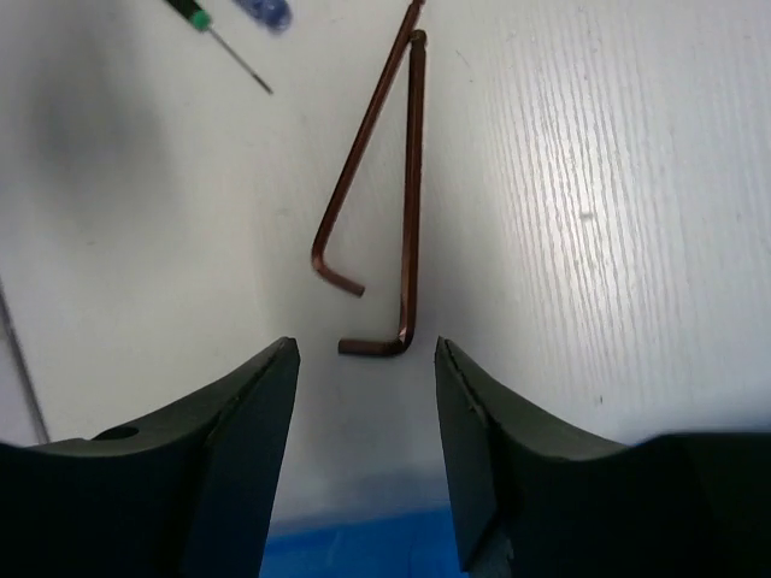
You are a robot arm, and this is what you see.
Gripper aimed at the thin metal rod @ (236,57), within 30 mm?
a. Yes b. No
b. No
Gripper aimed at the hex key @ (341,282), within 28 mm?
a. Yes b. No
b. No
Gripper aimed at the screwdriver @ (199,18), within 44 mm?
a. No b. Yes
a. No
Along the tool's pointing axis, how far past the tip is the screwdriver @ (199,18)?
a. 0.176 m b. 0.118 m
a. 0.176 m
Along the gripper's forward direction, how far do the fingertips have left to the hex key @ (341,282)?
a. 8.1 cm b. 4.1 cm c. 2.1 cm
a. 8.1 cm
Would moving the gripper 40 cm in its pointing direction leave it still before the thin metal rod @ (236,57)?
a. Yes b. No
b. No
